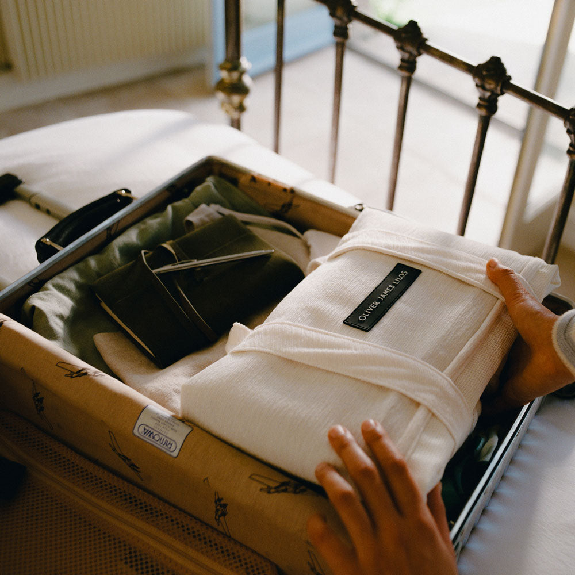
* **line length the olive green garment at pixel (73, 284) to the white folded towel at pixel (376, 361) (metres):** 0.385
* **measured depth of the white folded towel (metres):** 0.890
* **d(pixel (244, 433), pixel (571, 336)) (metres):** 0.327
* **estimated depth of the olive green garment at pixel (73, 284) (metres):** 1.083
* **distance from camera to pixel (244, 433) (metres):** 0.880
* **distance from camera to pixel (571, 336) (metres):** 0.918
* **nearest pick (pixel (20, 184), pixel (391, 385)):** pixel (391, 385)
* **pixel (20, 184) to pixel (391, 385) straight line (metres):** 0.738
